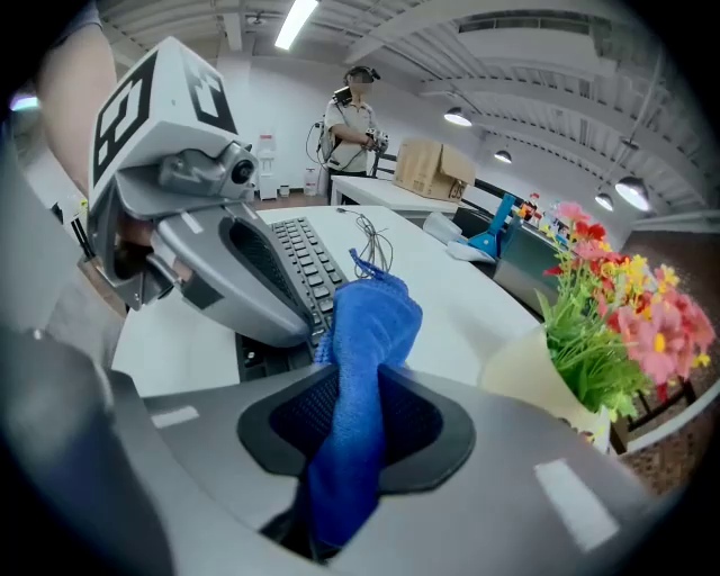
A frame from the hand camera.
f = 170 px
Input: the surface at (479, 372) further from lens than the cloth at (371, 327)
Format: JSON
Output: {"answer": true}
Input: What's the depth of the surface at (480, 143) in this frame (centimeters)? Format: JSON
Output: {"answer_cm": 339.5}
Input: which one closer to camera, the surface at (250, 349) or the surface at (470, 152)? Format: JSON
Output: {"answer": "surface at (250, 349)"}
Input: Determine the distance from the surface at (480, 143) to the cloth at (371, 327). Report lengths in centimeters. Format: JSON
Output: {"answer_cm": 620.4}
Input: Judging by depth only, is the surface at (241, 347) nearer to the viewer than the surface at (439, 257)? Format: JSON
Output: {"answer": true}
